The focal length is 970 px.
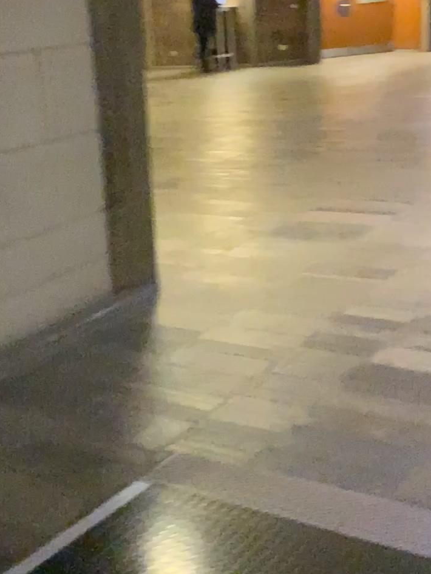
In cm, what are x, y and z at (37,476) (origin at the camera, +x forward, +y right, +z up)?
(307, -57, -61)

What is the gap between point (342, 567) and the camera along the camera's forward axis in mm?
2483

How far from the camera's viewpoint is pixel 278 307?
15.1ft

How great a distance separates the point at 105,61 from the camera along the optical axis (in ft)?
14.9

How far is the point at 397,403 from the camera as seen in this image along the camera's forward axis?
350 cm

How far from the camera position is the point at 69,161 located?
4.49 m

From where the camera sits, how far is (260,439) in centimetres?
326

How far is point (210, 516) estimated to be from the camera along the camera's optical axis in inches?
108

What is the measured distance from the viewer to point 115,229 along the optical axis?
478 centimetres

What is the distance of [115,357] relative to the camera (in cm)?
405
